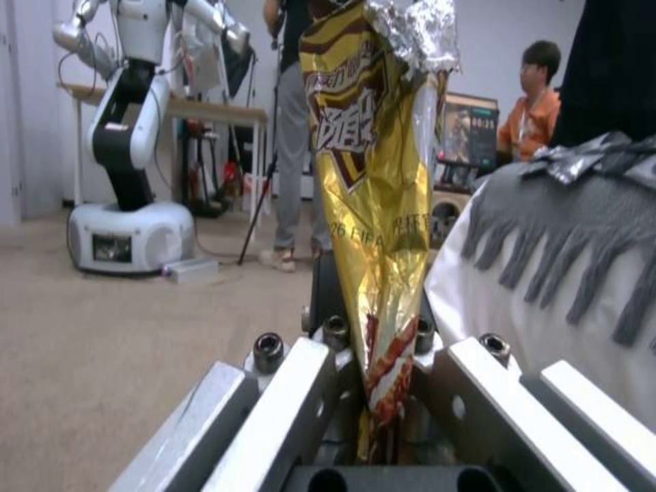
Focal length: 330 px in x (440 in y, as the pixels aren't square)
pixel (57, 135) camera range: 218.6 cm.
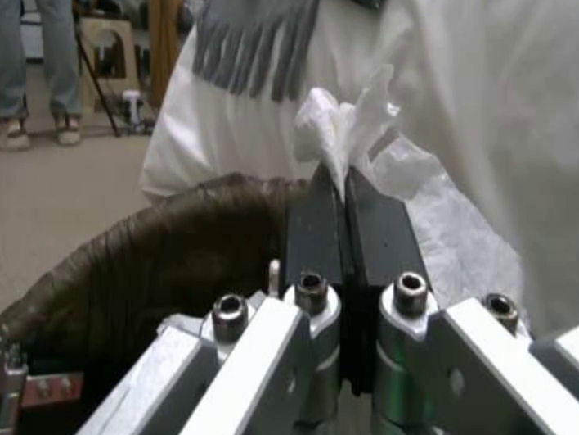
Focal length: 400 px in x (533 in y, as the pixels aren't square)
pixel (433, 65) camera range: 32.4 cm.
